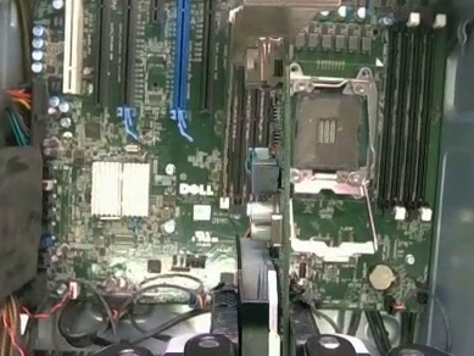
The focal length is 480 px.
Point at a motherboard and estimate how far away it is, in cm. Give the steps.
Pixel: (166, 134)
Endpoints: (43, 100), (440, 117)
Apparent size = sqrt((440 - 43)^2 + (117 - 100)^2) = 397 px
Actual size: about 30.9 cm
Depth = focal length * actual size / apparent size = 480 * 30.9 / 397 = 37.4 cm
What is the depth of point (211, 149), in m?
0.38
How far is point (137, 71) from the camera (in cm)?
37.0
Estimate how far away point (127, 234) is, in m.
0.38
